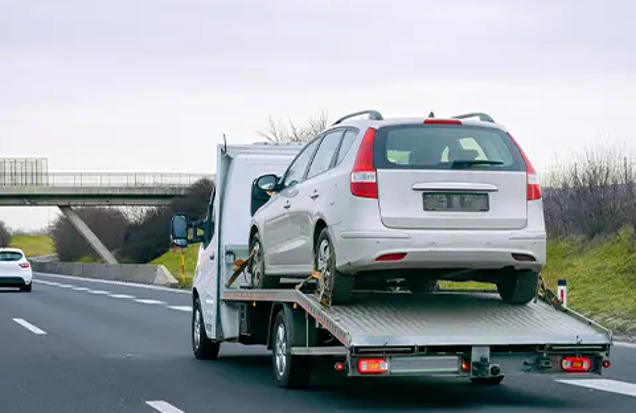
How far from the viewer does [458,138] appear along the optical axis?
10.0 metres

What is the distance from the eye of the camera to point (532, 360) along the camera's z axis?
9.69 meters

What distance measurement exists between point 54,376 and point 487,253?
5.05 m

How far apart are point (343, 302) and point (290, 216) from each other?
4.53ft

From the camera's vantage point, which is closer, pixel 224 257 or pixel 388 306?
pixel 388 306

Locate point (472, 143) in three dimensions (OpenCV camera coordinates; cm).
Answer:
(127, -52, 1004)

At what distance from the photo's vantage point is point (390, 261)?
374 inches

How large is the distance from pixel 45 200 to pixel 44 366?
62707 mm

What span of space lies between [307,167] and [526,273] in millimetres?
2259

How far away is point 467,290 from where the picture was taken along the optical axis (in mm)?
11931

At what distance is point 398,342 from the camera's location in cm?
923

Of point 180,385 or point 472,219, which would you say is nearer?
point 472,219

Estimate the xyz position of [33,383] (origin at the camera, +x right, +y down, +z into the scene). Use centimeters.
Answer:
(-273, 170, 1174)

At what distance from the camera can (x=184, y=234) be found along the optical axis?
1432cm

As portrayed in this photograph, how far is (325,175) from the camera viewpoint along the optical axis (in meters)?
10.4

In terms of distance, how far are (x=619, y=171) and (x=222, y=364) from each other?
19.8 meters

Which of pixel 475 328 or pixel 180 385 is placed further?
pixel 180 385

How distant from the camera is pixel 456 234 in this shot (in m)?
9.53

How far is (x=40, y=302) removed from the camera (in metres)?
29.9

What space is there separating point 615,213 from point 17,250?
18.6 metres

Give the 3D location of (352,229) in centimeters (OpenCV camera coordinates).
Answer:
(27, 18, 961)
